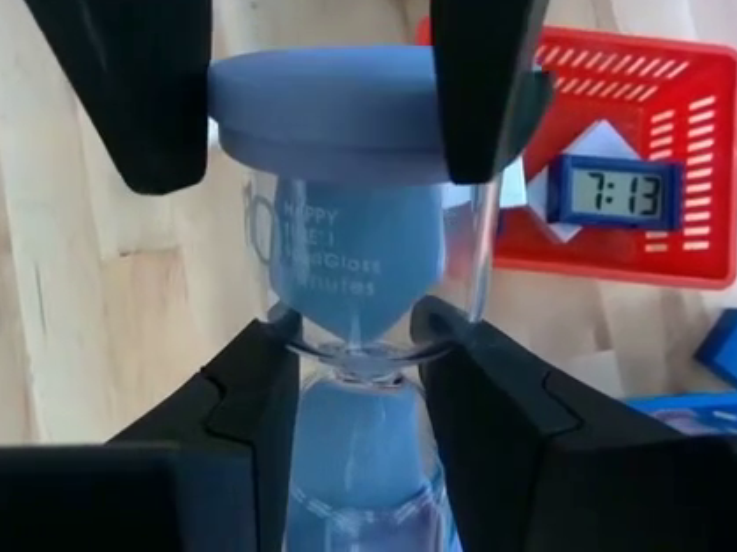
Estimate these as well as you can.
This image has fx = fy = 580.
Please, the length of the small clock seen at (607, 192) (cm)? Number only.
6.4
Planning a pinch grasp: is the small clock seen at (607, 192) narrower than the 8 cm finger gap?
Yep.
